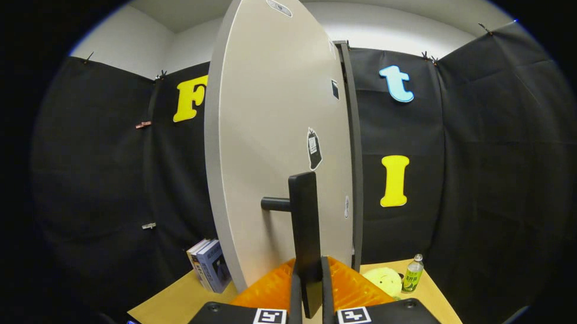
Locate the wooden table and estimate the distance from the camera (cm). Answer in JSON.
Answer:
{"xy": [438, 302], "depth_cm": 33.2}

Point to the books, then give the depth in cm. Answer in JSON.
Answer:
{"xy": [208, 265], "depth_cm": 58.4}

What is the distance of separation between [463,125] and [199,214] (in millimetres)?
1451

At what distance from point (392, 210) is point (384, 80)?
77.2 cm

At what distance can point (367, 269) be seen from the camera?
2.347ft

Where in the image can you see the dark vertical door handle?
[306,234]

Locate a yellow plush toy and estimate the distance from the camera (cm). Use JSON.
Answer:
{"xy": [383, 280], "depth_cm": 50.7}

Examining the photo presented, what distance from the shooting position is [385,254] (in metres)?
0.848

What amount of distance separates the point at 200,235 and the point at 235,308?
1057 mm

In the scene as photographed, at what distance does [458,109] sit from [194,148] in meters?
1.369

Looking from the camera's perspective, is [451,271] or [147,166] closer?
[451,271]

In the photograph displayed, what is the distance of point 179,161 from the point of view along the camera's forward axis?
0.937 m

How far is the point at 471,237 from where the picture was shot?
0.525m

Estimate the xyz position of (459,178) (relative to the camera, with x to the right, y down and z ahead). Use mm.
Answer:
(836, 72, 680)

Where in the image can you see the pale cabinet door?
(278, 133)

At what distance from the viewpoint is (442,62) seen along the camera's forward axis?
69.1cm

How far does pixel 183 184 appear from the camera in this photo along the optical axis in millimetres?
934

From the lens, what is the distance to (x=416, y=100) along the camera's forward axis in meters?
0.803

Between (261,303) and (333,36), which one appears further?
(333,36)

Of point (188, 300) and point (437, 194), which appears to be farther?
point (437, 194)

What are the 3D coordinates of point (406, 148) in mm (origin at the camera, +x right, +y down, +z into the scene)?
(571, -90, 825)

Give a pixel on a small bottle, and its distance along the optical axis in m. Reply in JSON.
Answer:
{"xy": [412, 273], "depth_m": 0.458}

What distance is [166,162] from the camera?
3.101ft
